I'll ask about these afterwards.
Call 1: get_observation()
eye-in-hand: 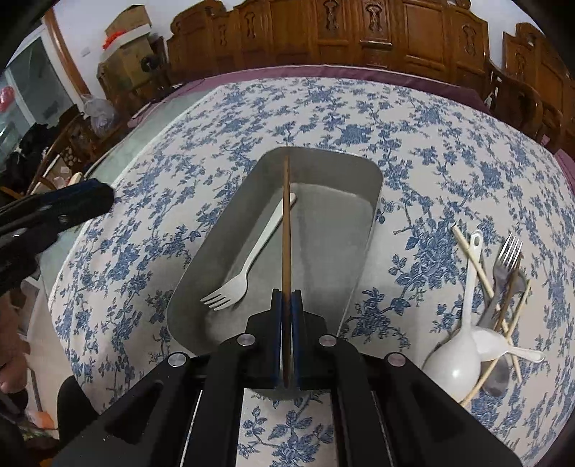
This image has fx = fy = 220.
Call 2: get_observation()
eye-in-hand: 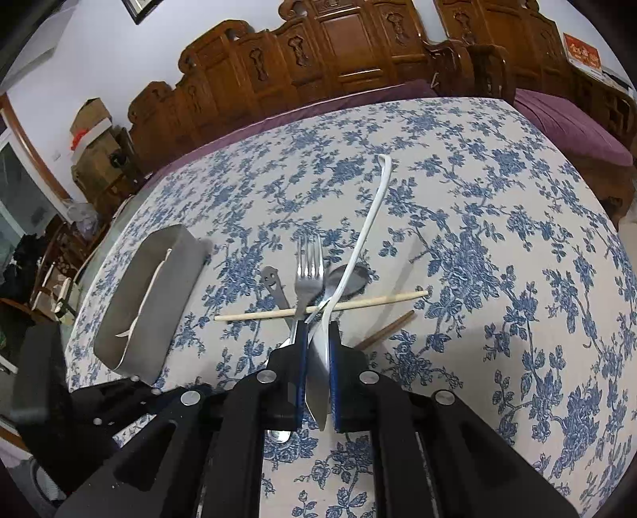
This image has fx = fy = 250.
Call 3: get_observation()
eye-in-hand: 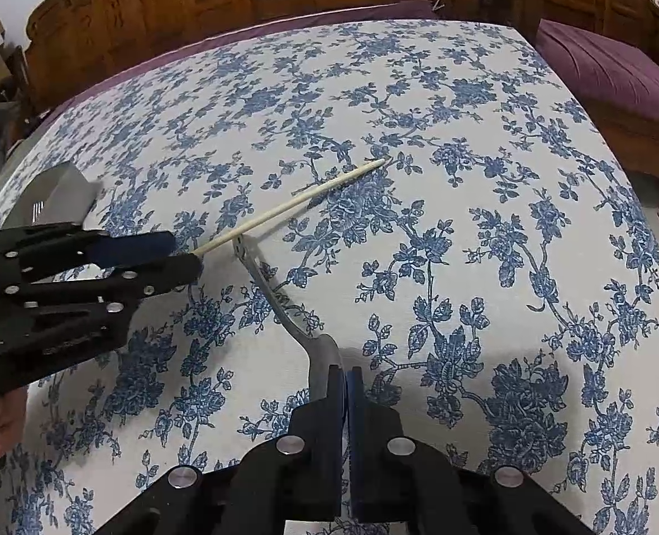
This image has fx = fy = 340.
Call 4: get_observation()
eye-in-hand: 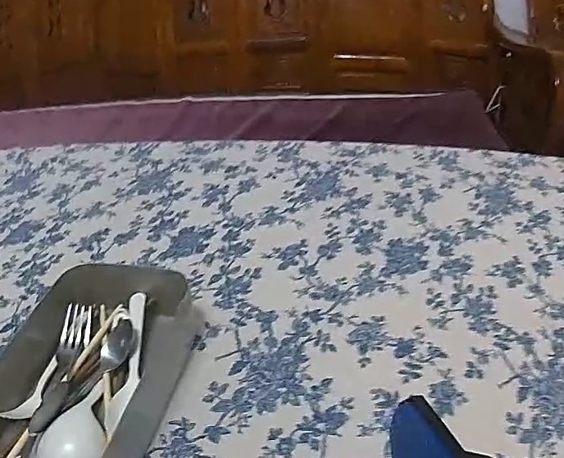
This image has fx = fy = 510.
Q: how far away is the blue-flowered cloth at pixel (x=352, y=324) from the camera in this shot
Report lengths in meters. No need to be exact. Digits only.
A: 0.43
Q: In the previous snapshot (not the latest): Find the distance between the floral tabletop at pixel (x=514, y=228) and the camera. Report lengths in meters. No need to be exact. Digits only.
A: 0.20
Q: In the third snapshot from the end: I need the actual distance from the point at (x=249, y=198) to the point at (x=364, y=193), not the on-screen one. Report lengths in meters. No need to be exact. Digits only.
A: 0.19
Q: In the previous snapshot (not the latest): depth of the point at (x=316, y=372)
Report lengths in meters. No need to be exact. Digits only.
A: 0.17
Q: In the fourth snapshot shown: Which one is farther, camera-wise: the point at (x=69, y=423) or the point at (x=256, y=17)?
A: point at (x=256, y=17)
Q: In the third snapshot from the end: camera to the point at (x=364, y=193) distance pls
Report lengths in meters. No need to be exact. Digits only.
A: 0.28
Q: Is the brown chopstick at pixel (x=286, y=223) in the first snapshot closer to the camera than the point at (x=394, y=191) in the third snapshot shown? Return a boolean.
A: True
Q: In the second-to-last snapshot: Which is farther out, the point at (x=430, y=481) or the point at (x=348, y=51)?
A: point at (x=348, y=51)
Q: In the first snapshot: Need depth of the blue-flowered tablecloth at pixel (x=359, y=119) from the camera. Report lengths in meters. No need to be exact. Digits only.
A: 0.32
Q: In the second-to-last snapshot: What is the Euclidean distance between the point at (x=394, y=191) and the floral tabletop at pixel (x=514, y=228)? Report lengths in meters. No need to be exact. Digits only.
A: 0.09
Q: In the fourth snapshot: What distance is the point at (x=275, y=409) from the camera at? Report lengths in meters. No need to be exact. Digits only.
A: 0.35
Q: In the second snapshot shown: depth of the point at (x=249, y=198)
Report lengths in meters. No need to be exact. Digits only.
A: 0.37
